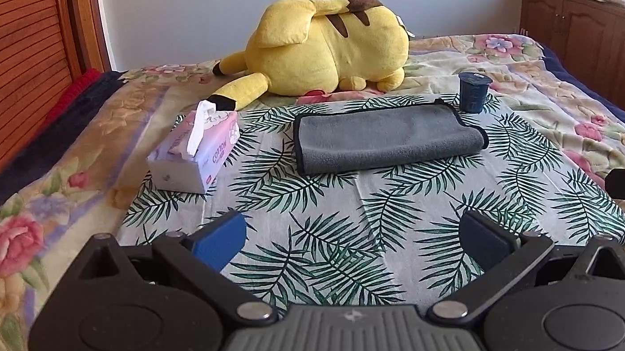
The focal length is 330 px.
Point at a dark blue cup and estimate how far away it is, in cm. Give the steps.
Pixel: (474, 85)
Edges: (475, 72), (475, 113)
Span in pixels = 113 - 72 = 41 px
True span ≈ 8.1 cm
Distance = focal length × true span / span in pixels = 330 × 8.1 / 41 = 65.2 cm
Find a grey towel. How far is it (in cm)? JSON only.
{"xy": [385, 137], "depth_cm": 53.3}
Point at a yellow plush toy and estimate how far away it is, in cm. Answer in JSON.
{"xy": [306, 45], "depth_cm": 70.0}
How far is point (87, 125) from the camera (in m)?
0.55
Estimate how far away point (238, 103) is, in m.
0.64
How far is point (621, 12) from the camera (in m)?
1.03
